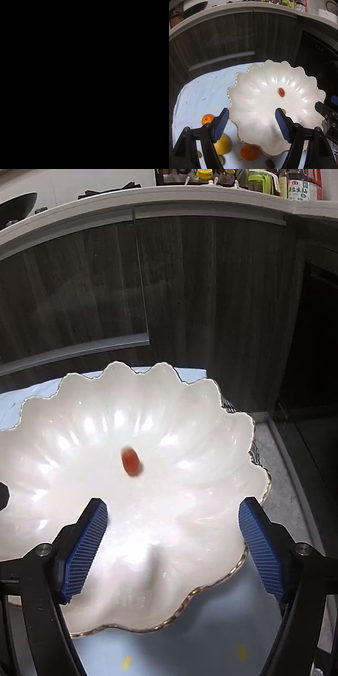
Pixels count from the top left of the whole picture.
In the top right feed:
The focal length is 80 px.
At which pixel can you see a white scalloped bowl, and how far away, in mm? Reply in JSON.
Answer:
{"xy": [266, 80], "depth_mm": 283}

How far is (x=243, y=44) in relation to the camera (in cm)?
52.7

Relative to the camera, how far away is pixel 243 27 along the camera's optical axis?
0.432 metres

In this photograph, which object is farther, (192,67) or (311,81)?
(192,67)

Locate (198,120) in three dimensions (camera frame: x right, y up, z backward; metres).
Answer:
(-0.182, -0.117, -0.196)

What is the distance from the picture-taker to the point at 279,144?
137mm

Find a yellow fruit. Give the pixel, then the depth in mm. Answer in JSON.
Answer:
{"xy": [223, 145], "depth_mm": 129}

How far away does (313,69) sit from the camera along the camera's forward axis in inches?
19.33

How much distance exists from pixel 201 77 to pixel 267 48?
1.702 feet

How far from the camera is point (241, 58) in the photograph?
608 millimetres

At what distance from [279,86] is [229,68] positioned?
0.237m

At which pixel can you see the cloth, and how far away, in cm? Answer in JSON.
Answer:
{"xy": [201, 91], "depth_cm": 27.7}

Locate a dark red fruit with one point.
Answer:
[270,164]

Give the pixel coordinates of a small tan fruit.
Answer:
(284, 111)

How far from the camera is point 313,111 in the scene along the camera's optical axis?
0.602ft

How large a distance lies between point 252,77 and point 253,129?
162 mm

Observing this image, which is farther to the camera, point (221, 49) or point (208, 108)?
point (221, 49)

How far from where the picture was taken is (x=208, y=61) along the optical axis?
54.0 cm

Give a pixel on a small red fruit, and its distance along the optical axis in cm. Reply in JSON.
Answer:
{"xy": [281, 92], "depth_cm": 26.2}

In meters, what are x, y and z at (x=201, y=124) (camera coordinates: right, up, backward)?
(-0.165, -0.126, -0.189)

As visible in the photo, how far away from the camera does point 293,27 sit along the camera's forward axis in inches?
18.52

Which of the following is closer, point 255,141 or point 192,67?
point 255,141

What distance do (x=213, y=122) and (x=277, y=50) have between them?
697 mm
